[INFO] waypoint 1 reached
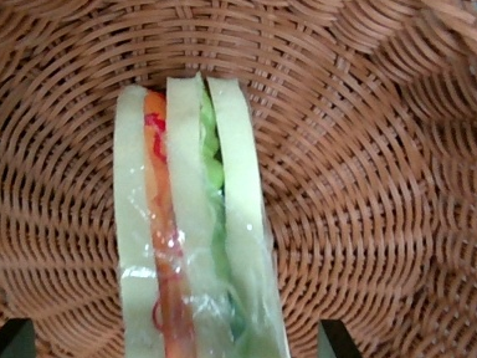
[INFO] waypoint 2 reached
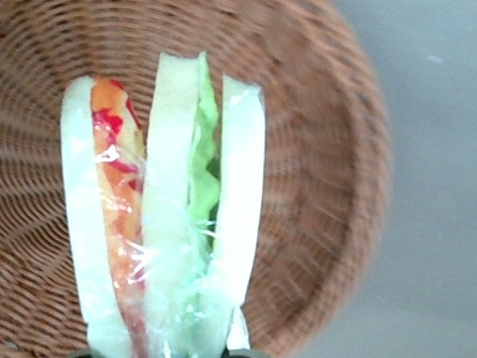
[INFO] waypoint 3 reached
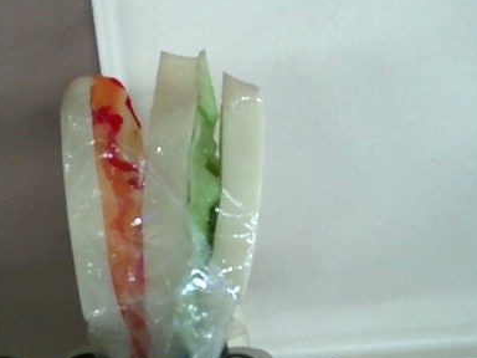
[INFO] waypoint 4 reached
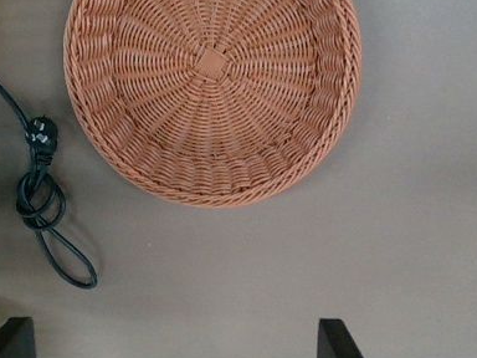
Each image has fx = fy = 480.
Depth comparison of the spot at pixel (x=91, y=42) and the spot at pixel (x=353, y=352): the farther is the spot at pixel (x=91, y=42).
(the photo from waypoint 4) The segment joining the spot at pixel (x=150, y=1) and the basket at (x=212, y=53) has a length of 83 mm.
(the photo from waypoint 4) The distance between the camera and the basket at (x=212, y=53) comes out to 502 mm.
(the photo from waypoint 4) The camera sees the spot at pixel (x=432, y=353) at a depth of 640 mm.
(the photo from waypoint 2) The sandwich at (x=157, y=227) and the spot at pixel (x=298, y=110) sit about 178 mm from each other.
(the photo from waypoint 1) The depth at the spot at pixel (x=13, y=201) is 219 mm.
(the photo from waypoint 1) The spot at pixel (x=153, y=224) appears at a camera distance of 155 mm.
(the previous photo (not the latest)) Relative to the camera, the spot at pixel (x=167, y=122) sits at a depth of 131 mm.
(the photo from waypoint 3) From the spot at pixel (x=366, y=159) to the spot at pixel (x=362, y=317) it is 96 mm.
